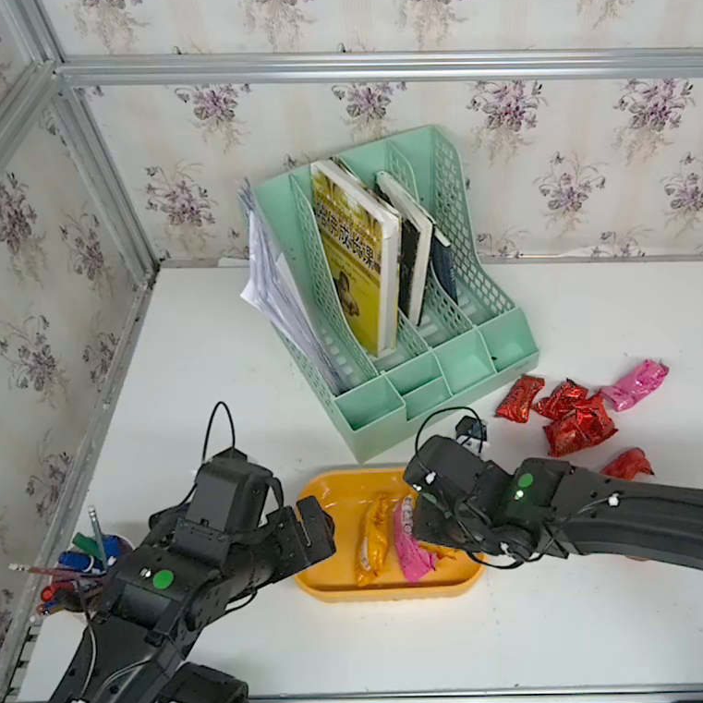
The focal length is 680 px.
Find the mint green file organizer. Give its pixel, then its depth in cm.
(382, 249), 93.1 cm
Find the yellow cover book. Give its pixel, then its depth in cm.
(362, 234), 94.6 cm
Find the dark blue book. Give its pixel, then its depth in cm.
(444, 270), 105.8 cm
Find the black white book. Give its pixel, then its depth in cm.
(415, 226), 98.2 cm
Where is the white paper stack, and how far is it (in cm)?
(267, 286), 79.6 cm
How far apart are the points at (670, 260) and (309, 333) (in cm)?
72.1
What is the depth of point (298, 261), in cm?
108.3
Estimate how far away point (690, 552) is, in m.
0.505
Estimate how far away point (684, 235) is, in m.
1.255
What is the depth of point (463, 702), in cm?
78.8
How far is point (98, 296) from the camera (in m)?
1.117
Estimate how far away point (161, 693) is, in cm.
51.1
